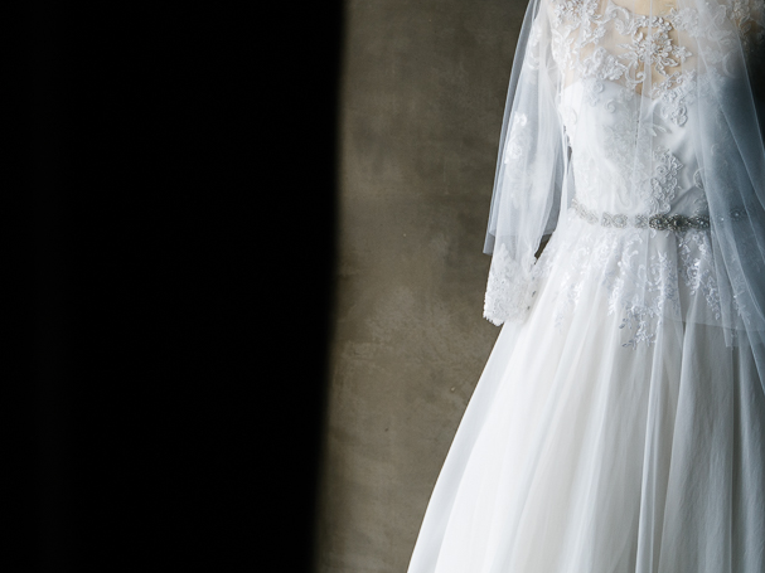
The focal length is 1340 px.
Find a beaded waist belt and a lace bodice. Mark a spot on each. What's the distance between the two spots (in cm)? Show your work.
Beaded waist belt: pixel (642, 219), depth ~ 244.6 cm
Lace bodice: pixel (635, 147), depth ~ 244.6 cm
Difference across the image ~ 13.1 cm
Depth difference = 244.6 - 244.6 = 0.0 cm
Distance = sqrt(difference across the image**2 + depth difference**2) = sqrt(13.1**2 + 0.0**2) = 13.1 cm
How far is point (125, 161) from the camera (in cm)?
66.7
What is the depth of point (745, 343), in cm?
234.7
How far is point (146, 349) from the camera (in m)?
0.673
